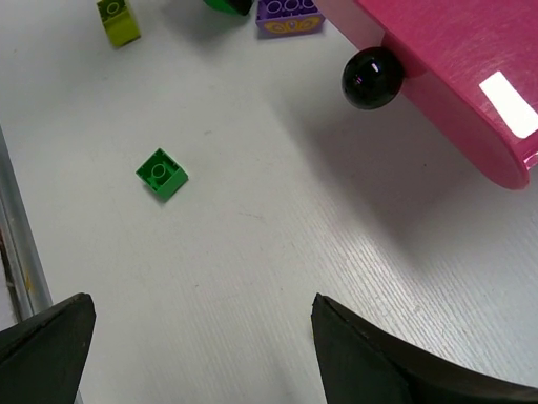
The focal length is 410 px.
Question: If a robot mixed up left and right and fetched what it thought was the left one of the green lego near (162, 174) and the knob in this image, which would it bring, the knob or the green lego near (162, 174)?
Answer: The knob

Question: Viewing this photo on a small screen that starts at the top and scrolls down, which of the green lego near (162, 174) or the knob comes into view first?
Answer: The knob

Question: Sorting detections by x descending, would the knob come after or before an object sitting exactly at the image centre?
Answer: Before

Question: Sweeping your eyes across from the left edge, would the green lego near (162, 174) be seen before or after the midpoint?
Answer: Before

